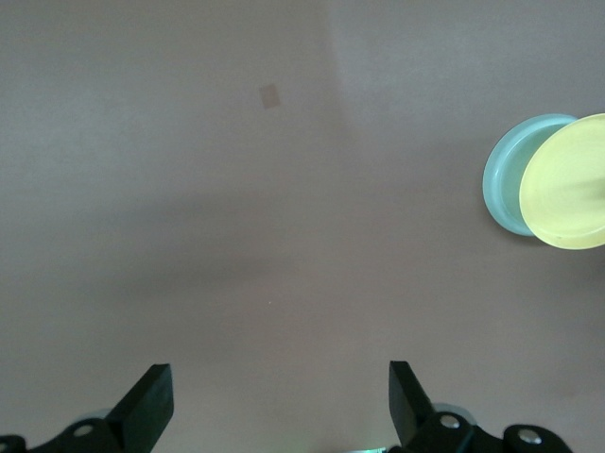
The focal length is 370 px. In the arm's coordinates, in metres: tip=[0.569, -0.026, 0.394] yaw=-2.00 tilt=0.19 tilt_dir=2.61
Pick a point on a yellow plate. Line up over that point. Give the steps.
Yellow plate: pixel (561, 192)
Going straight down, the gripper lands at: (303, 197)
Error right in the picture ≈ 0.310 m
Error up in the picture ≈ 0.021 m
Picture right, in the arm's axes = (cos(yaw), sin(yaw)) = (cos(-2.00), sin(-2.00)) = (-0.416, -0.909)
Picture up, in the arm's axes = (-sin(yaw), cos(yaw)) = (0.909, -0.416)
Move = error right × picture right + error up × picture up = 0.310 × (-0.416, -0.909) + 0.021 × (0.909, -0.416) = (-0.110, -0.291) m
New position = tip + move = (0.569, -0.026) + (-0.110, -0.291) = (0.459, -0.317) m
Length of the move = √((-0.110)² + (-0.291)²) = 0.311 m
Lined up to begin with (within 0.02 m)? 0.311 ≥ 0.02, so no
